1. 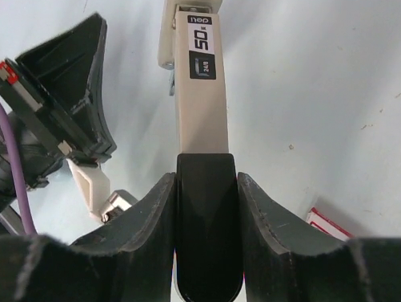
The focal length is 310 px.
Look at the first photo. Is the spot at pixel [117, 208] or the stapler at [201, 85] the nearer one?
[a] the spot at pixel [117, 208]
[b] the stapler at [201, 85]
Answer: b
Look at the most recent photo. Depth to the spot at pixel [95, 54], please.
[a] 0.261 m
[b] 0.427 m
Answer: a
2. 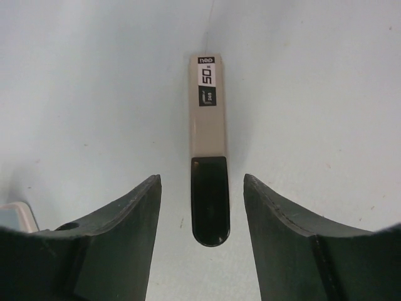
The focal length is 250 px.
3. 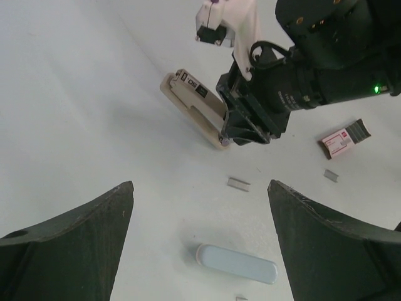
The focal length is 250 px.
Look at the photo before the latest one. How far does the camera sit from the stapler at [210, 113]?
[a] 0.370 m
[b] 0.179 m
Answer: b
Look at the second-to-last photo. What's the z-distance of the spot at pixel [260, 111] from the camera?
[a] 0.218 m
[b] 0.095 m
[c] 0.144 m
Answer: a
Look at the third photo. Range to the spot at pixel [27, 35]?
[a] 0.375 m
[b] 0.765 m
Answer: a
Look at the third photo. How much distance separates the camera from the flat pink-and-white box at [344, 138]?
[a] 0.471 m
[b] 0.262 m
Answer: a
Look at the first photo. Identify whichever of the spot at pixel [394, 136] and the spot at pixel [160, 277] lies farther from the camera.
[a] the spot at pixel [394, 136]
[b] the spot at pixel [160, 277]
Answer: a
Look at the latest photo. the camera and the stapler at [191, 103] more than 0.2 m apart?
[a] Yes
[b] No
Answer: a
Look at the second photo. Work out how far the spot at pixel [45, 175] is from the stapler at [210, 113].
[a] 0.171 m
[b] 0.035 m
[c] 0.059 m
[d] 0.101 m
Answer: a
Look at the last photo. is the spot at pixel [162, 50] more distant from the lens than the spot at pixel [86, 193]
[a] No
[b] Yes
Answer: b
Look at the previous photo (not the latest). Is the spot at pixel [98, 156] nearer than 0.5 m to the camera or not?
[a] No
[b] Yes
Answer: b
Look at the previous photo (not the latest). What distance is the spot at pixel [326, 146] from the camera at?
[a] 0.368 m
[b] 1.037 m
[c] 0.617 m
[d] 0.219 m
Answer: d
